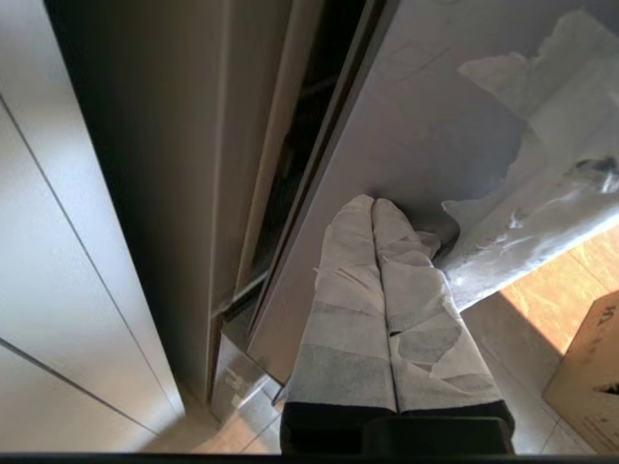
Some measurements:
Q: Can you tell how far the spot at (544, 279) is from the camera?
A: Depth: 1419 mm.
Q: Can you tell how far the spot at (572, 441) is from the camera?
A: Depth: 1158 mm.
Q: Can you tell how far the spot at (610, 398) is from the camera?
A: Depth: 956 mm.
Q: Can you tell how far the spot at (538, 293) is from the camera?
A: Depth: 1391 mm.
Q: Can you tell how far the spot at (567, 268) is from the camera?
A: Depth: 1461 mm.
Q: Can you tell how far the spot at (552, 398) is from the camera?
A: Depth: 1168 mm.
